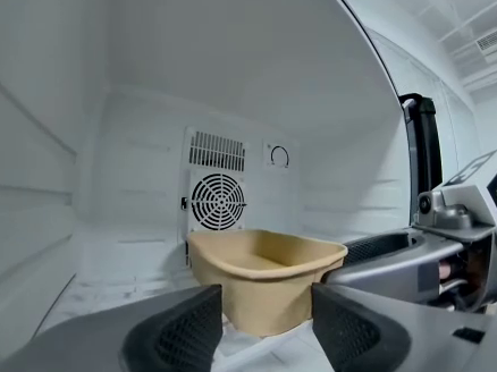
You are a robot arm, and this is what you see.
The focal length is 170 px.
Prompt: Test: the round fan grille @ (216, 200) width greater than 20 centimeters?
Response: no

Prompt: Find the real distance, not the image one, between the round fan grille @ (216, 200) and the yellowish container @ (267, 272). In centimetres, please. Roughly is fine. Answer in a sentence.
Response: The 3D distance between the round fan grille @ (216, 200) and the yellowish container @ (267, 272) comes to 17 centimeters.

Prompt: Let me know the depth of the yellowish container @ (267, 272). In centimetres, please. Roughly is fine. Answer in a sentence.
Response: The distance between the lens and the yellowish container @ (267, 272) is 9 centimeters.

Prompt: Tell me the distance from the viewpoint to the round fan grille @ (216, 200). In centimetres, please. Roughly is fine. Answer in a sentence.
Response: The round fan grille @ (216, 200) appears at a camera distance of 23 centimeters.

